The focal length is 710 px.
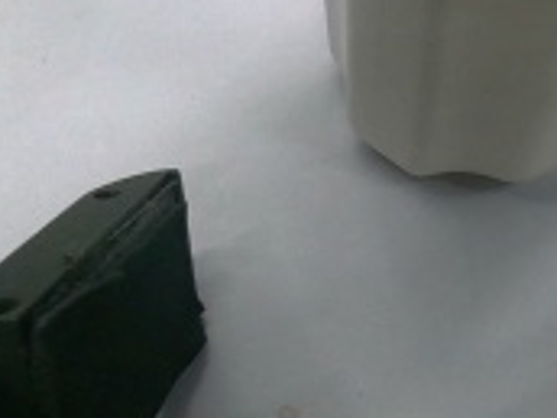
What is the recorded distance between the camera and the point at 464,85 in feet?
0.280

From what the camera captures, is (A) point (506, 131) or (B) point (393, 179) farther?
(B) point (393, 179)

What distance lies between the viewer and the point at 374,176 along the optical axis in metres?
0.113

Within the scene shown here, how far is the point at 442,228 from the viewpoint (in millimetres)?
107

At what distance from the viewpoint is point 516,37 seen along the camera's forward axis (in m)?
0.076

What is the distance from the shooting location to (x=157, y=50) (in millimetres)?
132

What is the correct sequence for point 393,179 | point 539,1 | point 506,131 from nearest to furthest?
point 539,1
point 506,131
point 393,179

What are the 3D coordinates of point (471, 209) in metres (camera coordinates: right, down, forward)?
(0.030, 0.000, 0.108)

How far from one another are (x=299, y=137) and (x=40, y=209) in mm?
42

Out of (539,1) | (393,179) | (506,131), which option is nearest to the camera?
(539,1)

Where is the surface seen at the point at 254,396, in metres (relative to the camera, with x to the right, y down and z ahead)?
(-0.003, 0.026, 0.100)

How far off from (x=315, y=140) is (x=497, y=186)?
0.101 ft

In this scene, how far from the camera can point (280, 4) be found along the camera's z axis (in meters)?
0.133

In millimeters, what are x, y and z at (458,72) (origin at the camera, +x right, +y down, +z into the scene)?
(22, -17, 84)

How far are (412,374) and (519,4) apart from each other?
5.3cm

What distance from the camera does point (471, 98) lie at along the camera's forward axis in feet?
0.287

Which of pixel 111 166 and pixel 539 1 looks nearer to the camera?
pixel 539 1

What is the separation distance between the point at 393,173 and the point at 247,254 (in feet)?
0.086

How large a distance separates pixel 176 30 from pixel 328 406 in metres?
0.073

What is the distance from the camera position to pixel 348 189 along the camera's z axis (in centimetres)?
11.3

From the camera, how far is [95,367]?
7.4 centimetres

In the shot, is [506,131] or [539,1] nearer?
[539,1]
